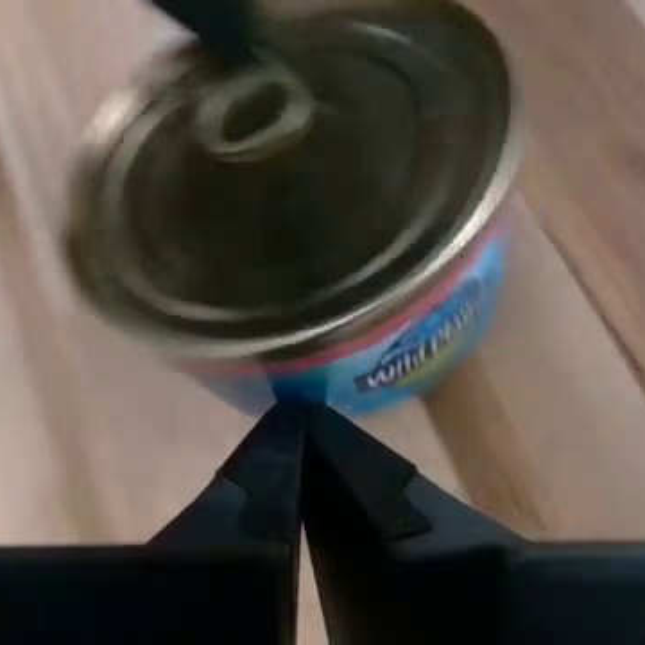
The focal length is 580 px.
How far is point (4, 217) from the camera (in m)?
0.194
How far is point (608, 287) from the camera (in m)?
0.136
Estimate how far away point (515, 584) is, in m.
0.035
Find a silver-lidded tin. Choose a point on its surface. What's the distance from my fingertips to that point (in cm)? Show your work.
Where the fingertips would meet: pixel (304, 421), depth ≈ 10.9 cm
Silver-lidded tin: pixel (283, 239), depth ≈ 10.7 cm
Ahead = object depth - fingertip depth = 10.7 - 10.9 = -0.2 cm
Right of the fingertips ≈ -0.4 cm
Down from the fingertips ≈ -3.4 cm
Distance = sqrt(ahead^2 + right^2 + down^2) = sqrt((-0.2)^2 + (-0.4)^2 + (-3.4)^2) = 3.4 cm
